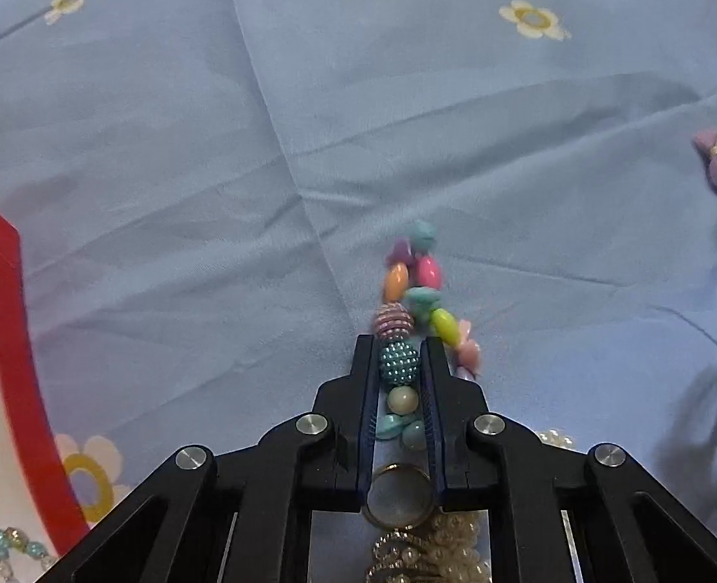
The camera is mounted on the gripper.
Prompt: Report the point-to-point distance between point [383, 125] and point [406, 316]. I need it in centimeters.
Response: 8 centimeters

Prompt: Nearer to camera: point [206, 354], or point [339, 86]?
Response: point [206, 354]

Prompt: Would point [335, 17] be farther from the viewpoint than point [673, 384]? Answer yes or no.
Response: yes

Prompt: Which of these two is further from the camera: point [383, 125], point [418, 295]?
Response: point [383, 125]

